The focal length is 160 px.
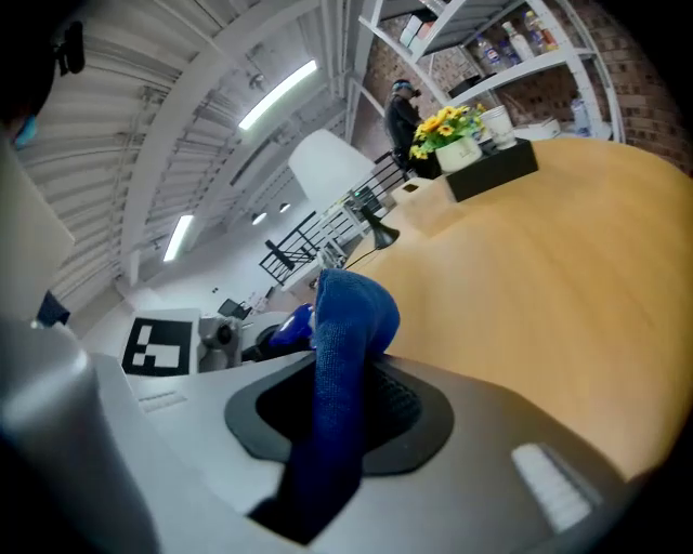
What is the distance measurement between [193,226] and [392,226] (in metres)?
4.72

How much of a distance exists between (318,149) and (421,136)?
309mm

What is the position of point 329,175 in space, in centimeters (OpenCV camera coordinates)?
(-3.4, -23.1, 35.8)

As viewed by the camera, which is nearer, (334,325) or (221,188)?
(334,325)

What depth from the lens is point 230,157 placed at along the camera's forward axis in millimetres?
2414

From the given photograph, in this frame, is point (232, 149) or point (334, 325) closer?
point (334, 325)

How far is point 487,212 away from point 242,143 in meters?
3.77

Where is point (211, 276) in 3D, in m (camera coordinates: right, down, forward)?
(-3.403, 0.101, 3.557)

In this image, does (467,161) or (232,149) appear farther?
(232,149)

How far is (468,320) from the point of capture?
18.1 centimetres

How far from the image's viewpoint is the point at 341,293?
99 millimetres

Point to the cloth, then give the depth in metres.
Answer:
(344,319), 0.092 metres

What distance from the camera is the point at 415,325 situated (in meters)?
0.24

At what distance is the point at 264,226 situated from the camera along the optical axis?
4560 mm

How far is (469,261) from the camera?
0.789 ft

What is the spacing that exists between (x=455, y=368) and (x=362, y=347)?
0.15m

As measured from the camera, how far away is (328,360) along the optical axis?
8.0 cm

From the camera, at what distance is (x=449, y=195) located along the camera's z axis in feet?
1.23
